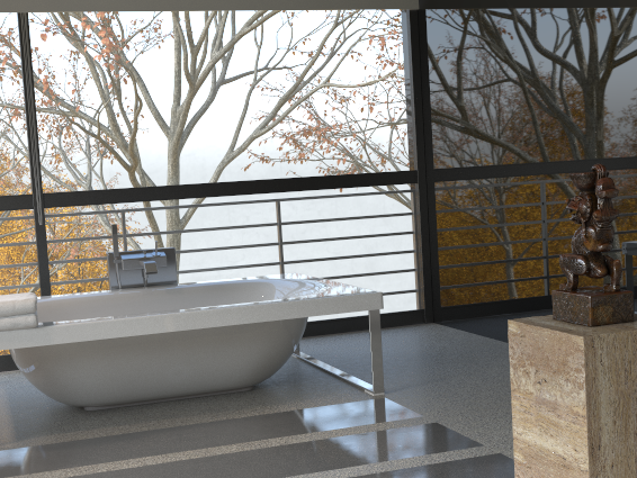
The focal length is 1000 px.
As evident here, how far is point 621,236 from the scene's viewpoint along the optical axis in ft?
16.3

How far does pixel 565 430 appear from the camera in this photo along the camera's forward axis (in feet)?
7.55

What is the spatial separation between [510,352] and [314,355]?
11.7ft

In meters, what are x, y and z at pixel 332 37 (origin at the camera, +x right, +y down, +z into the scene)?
(0.12, -1.79, 8.91)

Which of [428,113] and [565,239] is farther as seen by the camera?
[428,113]

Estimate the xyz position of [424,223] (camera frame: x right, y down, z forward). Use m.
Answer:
(0.74, -0.11, 6.99)

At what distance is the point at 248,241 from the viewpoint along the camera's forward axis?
326 inches

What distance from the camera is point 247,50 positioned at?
8.45m

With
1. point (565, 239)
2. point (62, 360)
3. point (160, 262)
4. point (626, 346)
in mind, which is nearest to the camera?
point (626, 346)

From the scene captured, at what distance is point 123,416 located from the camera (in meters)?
4.73

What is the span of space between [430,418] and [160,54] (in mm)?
4792

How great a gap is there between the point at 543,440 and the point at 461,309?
13.9ft

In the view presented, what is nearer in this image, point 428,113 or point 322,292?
point 322,292

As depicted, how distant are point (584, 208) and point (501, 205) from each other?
12.1 feet

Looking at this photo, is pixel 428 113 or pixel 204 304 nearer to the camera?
pixel 204 304

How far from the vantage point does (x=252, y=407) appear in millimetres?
4758

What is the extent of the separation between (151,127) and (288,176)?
4.01 ft

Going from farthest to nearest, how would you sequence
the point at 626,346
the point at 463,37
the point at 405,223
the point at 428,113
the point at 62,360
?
the point at 405,223
the point at 428,113
the point at 463,37
the point at 62,360
the point at 626,346

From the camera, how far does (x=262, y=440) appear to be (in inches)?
163

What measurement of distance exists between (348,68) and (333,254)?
1.67 m

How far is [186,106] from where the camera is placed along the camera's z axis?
19.0 m

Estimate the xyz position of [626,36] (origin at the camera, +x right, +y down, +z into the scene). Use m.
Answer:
(1.47, -0.97, 4.81)

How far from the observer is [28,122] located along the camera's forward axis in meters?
6.08
